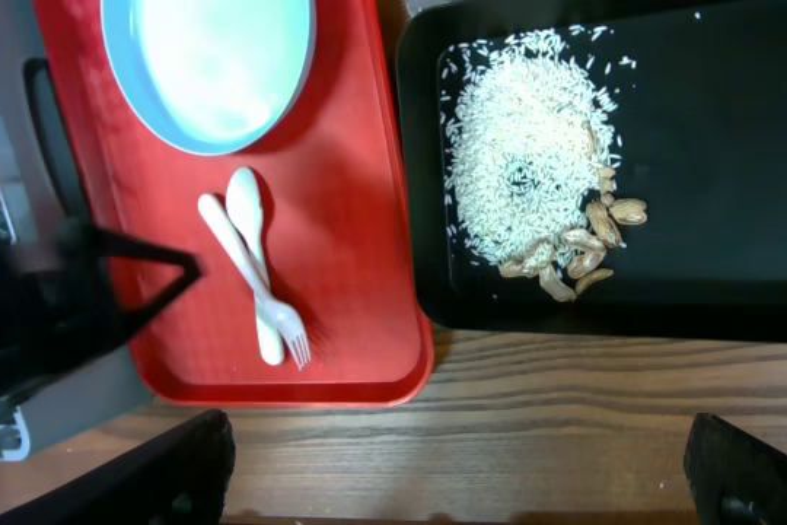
the white fork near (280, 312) separation from fingertips: 308 millimetres.
forward gap from the fingertips along the gripper's pointing direction to the white spoon near (245, 204): 274 millimetres.
side offset from the gripper to the white spoon near (245, 204): Left: 166 millimetres.
